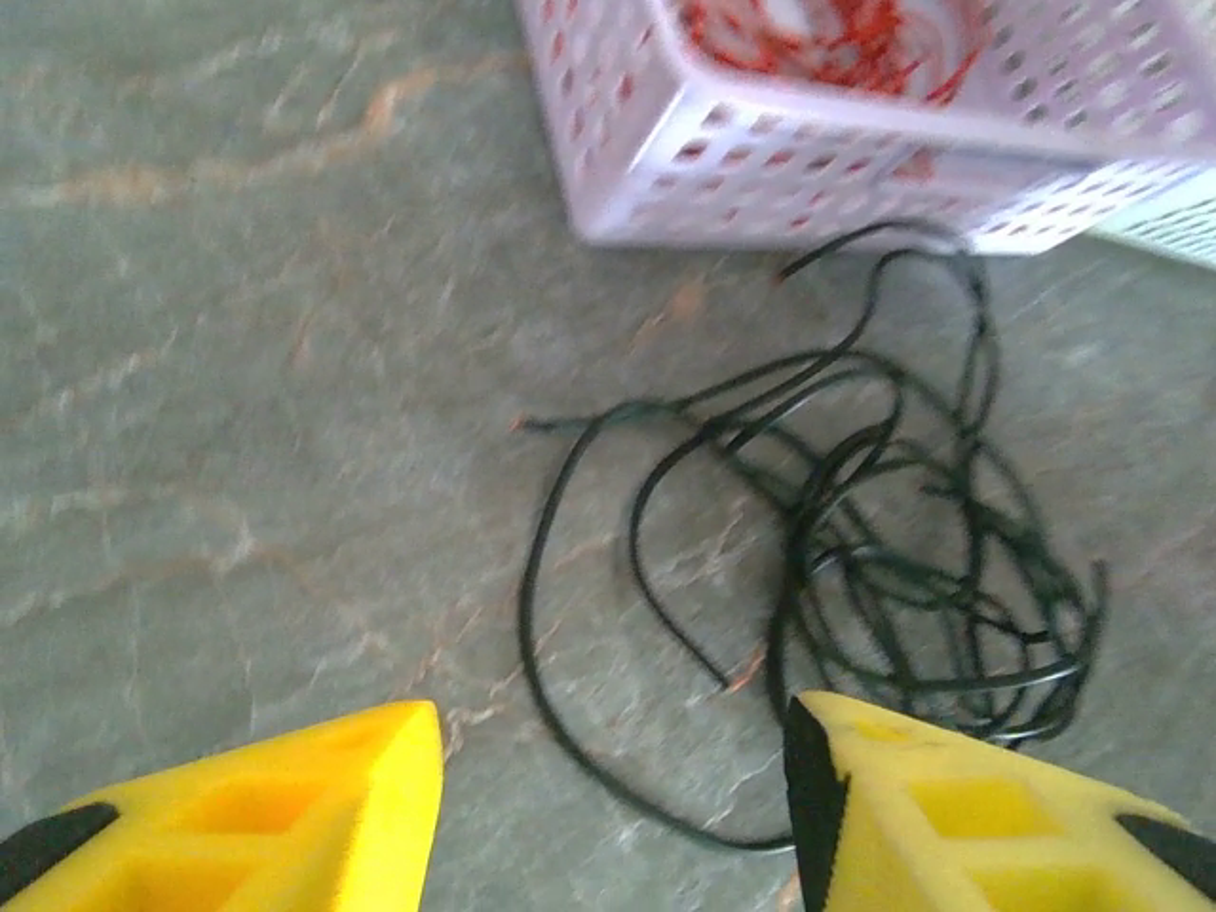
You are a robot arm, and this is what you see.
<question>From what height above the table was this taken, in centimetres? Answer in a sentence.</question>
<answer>The lens's height over the table is 19.4 cm.</answer>
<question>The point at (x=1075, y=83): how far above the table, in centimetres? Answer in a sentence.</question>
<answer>Measured up from the table, the point at (x=1075, y=83) is at 4.2 cm.</answer>
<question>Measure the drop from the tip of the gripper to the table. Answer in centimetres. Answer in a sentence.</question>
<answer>To bring its tips level with the table, the hand must descend 10.2 cm.</answer>
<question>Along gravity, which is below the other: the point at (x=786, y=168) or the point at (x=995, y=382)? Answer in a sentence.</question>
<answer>Of the point at (x=786, y=168) and the point at (x=995, y=382), the point at (x=995, y=382) is lower.</answer>
